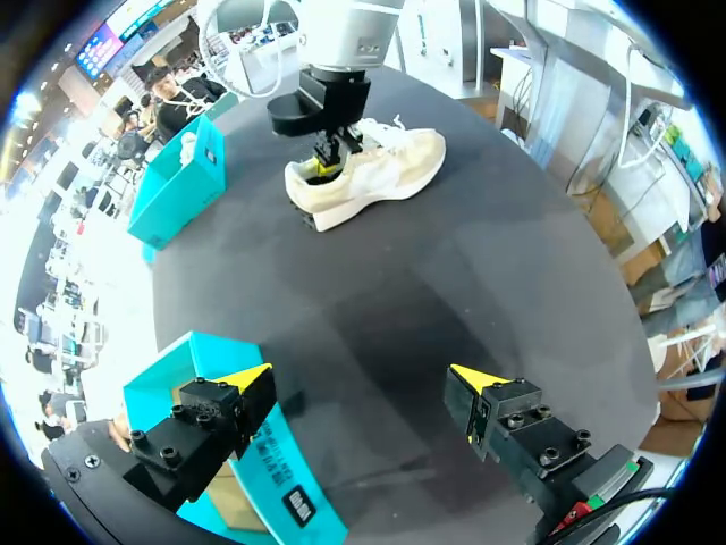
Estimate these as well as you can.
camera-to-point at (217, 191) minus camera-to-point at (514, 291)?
20.6 centimetres.
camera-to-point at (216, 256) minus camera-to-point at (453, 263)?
11.5 centimetres.
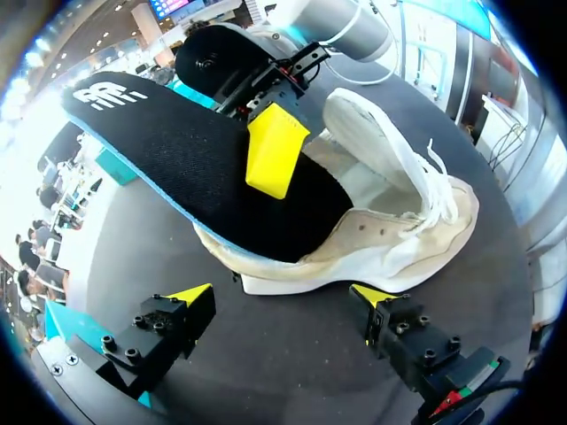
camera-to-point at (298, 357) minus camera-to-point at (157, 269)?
-9.0 centimetres.
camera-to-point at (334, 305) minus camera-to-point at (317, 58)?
7.4 centimetres.
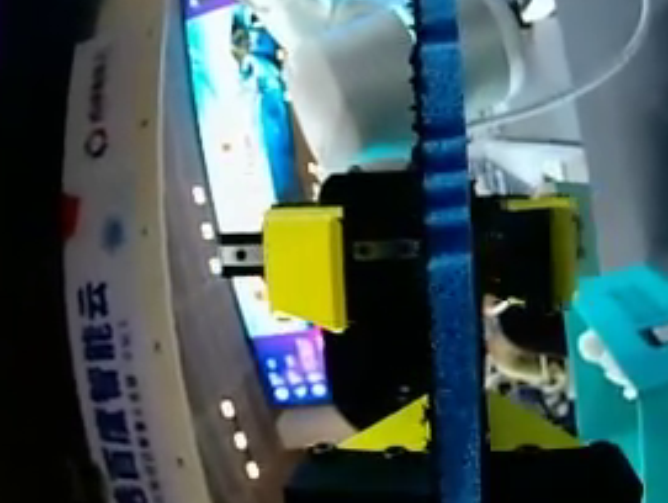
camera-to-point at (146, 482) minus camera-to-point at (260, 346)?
-194.3 centimetres.
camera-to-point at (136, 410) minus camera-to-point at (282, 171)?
-149.9 centimetres.
